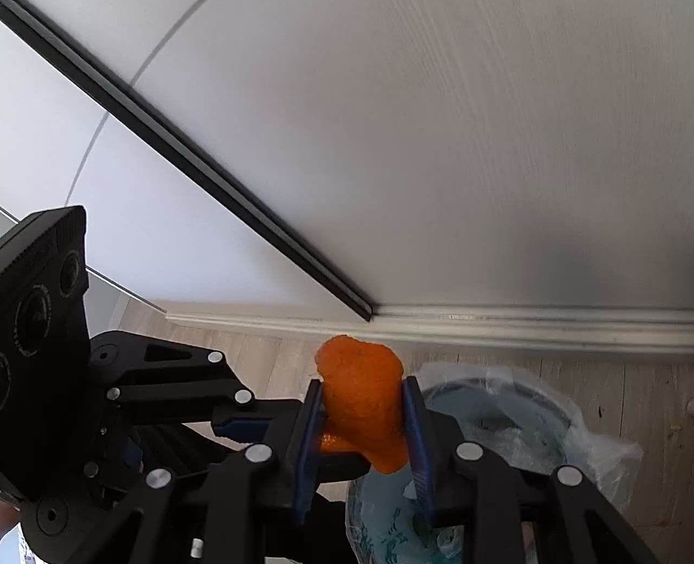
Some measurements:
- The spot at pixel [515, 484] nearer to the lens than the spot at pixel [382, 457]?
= Yes
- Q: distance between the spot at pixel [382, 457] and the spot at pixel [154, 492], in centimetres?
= 8.2
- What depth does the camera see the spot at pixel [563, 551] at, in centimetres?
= 4.1
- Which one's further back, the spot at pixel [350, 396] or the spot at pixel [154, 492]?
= spot at pixel [350, 396]
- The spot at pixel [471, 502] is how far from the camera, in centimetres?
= 6.0
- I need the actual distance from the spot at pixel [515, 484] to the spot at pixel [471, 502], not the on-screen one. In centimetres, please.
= 1.1
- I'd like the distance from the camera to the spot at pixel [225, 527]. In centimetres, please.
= 5.0
